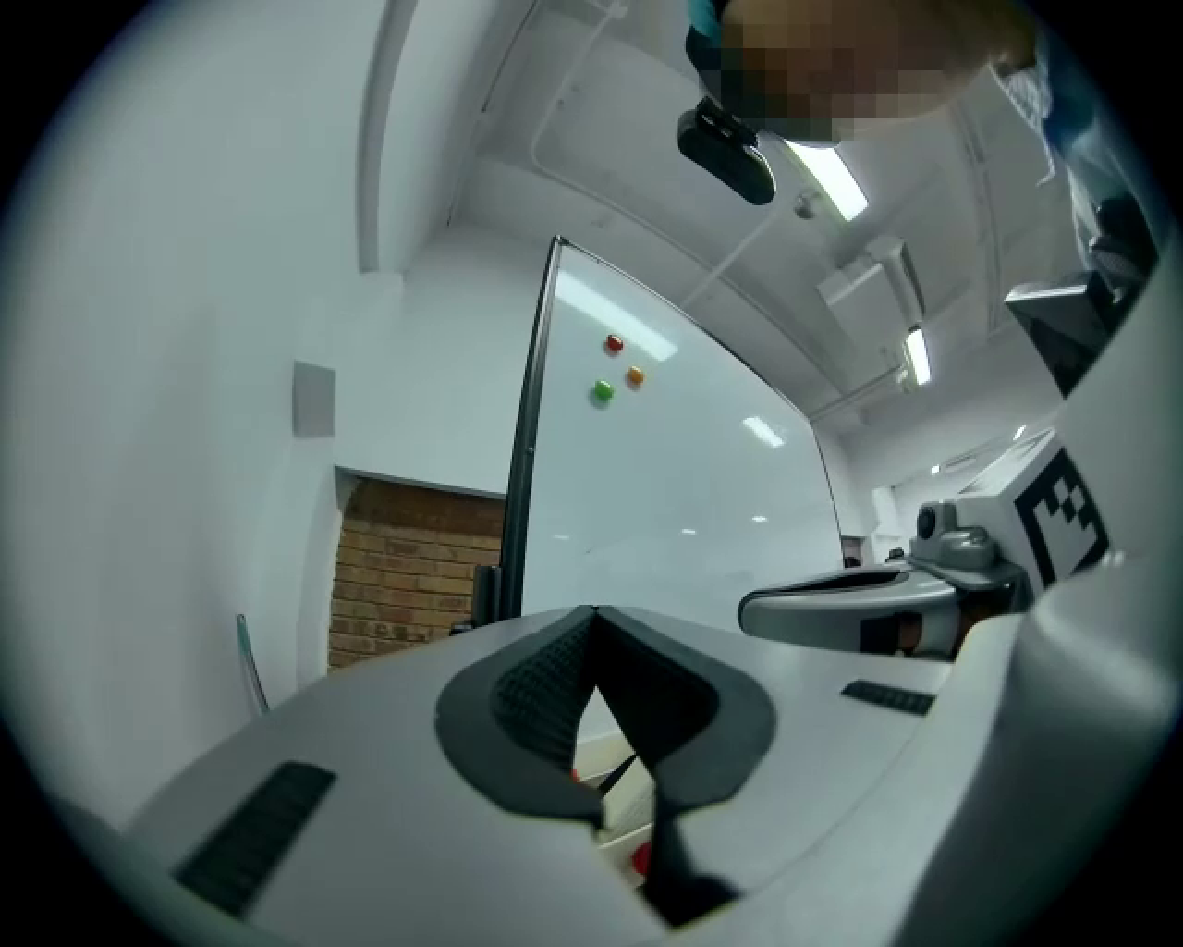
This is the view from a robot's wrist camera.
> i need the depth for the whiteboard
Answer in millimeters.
375 mm
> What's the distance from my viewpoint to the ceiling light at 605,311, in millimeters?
423 mm
